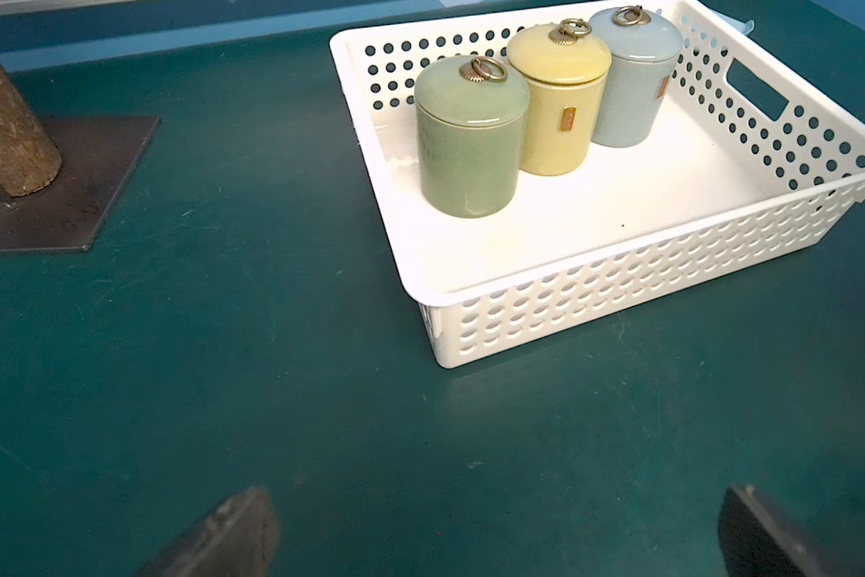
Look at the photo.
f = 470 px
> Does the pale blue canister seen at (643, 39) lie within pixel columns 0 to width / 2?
No
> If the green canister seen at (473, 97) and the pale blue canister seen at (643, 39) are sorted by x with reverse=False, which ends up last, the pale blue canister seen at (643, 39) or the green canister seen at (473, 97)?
The pale blue canister
